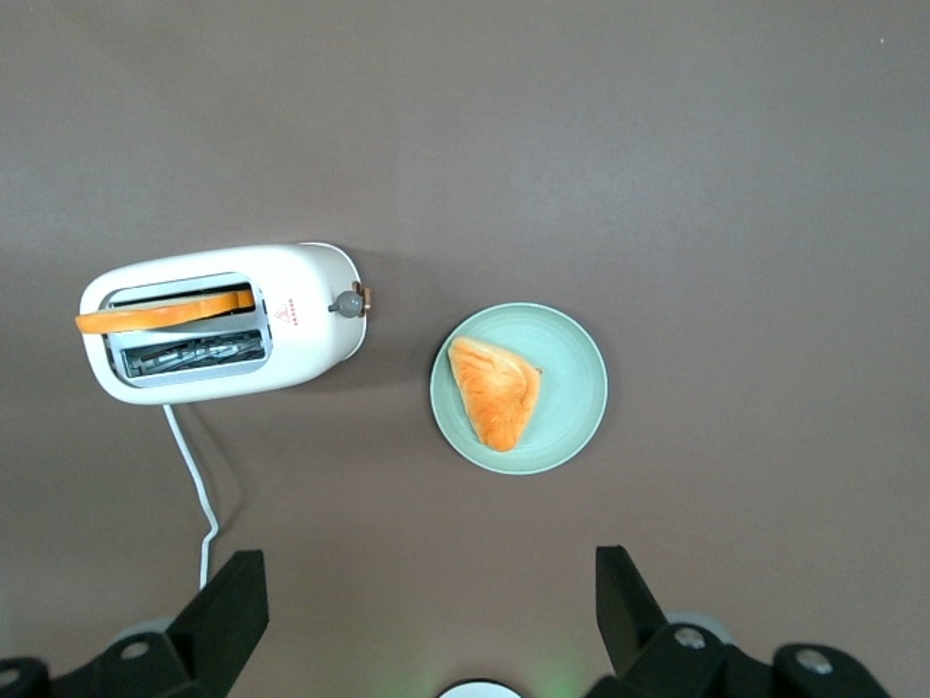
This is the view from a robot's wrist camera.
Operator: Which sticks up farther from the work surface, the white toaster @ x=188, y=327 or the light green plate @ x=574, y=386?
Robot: The white toaster is taller.
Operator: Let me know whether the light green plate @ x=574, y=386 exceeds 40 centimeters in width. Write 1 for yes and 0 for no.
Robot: 0
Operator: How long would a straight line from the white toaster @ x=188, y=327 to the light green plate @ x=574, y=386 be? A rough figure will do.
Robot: Best guess: 40 centimeters.
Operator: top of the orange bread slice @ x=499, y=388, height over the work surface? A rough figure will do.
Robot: It reaches 5 centimeters.
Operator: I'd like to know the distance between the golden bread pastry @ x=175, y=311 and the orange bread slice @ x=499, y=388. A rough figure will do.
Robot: It comes to 32 centimeters.
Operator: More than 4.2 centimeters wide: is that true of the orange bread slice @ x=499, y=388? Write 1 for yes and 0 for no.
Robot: 1
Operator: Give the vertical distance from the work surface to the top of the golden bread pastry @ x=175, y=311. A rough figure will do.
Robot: It reaches 23 centimeters.
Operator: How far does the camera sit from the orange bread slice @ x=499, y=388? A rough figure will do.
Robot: 61 centimeters or so.
